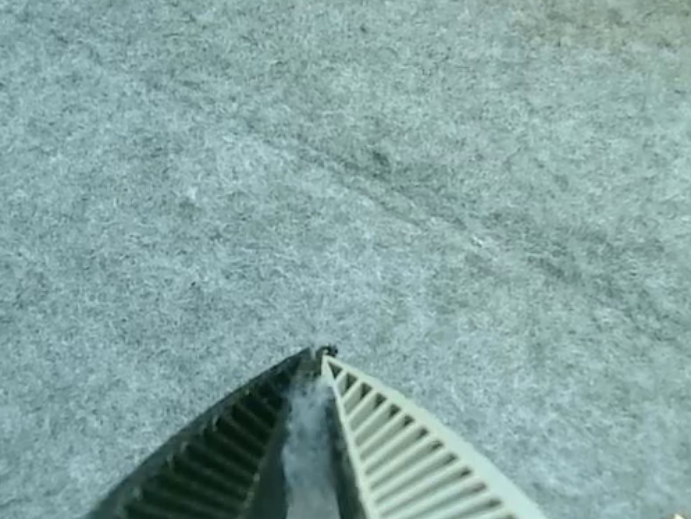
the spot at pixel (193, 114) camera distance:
0.21m
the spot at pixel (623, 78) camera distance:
0.20m
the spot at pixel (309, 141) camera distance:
0.20m
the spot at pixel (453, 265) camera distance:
0.19m
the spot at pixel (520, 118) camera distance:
0.20m
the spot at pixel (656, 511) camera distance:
0.16m
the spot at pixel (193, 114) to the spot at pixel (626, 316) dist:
0.15m
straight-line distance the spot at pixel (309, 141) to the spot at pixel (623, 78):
0.10m
